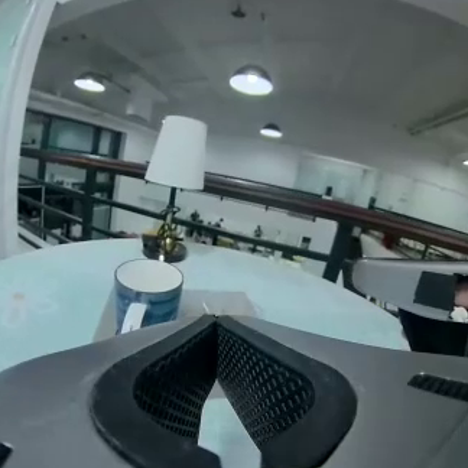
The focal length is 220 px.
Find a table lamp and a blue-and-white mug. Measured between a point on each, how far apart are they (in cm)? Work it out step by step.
Table lamp: pixel (175, 176), depth ≈ 51.2 cm
Blue-and-white mug: pixel (149, 295), depth ≈ 19.9 cm
Difference across the image ≈ 16.4 cm
Depth difference = 51.2 − 19.9 = 31.3 cm
Total distance = √(difference across the image² + depth difference²) = √(16.4² + 31.3²) = 35.3 cm
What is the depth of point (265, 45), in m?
2.720
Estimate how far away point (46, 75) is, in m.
3.040
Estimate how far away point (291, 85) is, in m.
3.794
